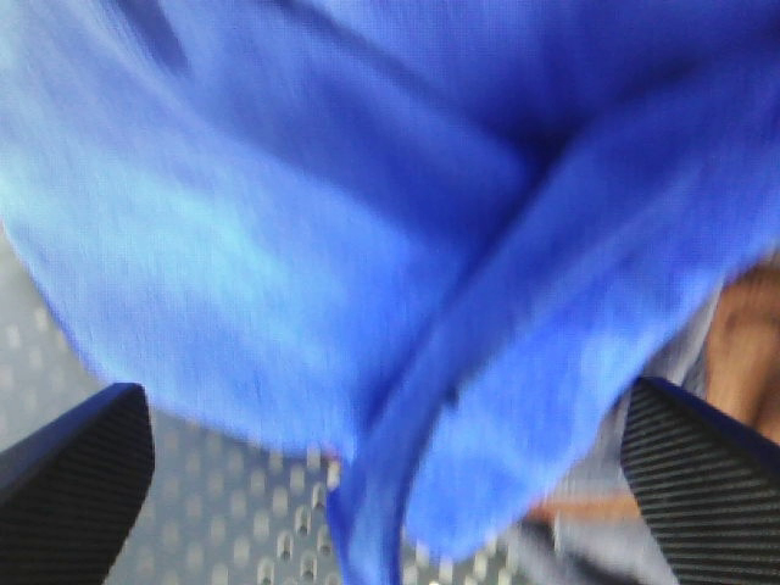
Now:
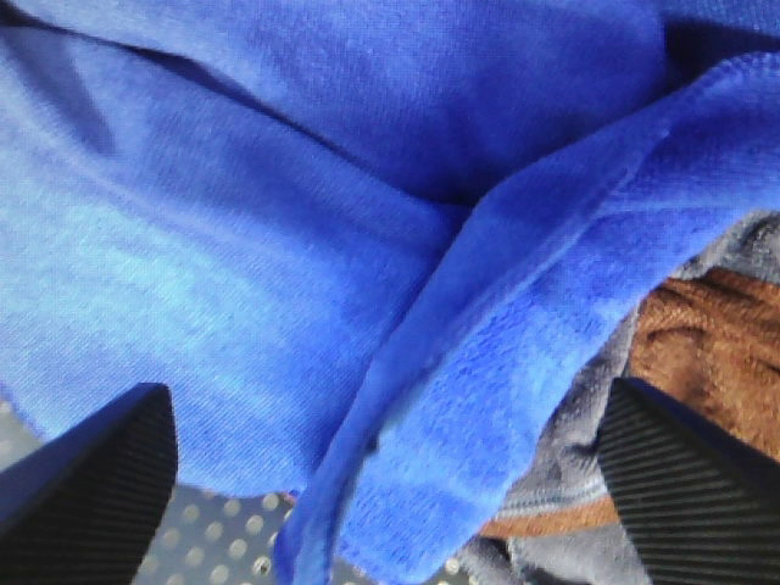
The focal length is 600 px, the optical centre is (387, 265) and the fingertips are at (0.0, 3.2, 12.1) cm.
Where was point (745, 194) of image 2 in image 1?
out of view
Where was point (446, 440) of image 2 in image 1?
[509, 413]
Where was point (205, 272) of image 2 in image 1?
[269, 215]
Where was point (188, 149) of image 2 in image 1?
[265, 81]
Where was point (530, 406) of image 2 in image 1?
[599, 381]
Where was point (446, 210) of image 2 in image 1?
[527, 153]
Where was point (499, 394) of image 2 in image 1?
[568, 368]
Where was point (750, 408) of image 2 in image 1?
out of view
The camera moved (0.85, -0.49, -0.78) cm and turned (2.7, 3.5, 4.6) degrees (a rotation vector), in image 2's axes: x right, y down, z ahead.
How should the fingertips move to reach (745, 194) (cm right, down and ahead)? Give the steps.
Same point in image 1: out of view, so can't triangulate
Estimated depth ≈ 12.3 cm
Right of the camera = (x - centre x) × depth / focal length = (745 - 387) × 12.3 / 600 = 7.3 cm
Down from the camera = (y - centre y) × depth / focal length = (194 - 265) × 12.3 / 600 = -1.5 cm
Offset = (right, down, depth) - fingertips = (7.3, -1.5, 12.3) - (0.0, 3.2, 12.1) = (7.3, -4.7, 0.2) cm
Would the fingertips close on that exact spot? no
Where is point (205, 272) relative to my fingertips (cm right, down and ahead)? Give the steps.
Same point in image 1: (269, 215)
Lens distortion: small
With the camera's turn undone = (269, 215) rotated by (-2.7, -3.5, -4.6) degrees = (228, 254)
Shift in x = 228 - 205 = 23 px
Pixels from centre = 228 - 387 = -159 px
Depth = (focal length × move right - pixels from centre × move ahead) / shift = (600 × 0.85 - (-159) × (-0.78)) / 23 = (510 - 124.02) / 23 = 385.98 / 23 = 16.8 cm
Right of the camera = (x - centre x) × depth / focal length = (205 - 387) × 16.8 / 600 = -5.1 cm
Down from the camera = (y - centre y) × depth / focal length = (272 - 265) × 16.8 / 600 = 0.2 cm
Offset = (right, down, depth) - fingertips = (-5.1, 0.2, 16.8) - (0.0, 3.2, 12.1) = (-5.1, -3.0, 4.7) cm
Would the fingertips close on that exact spot? no
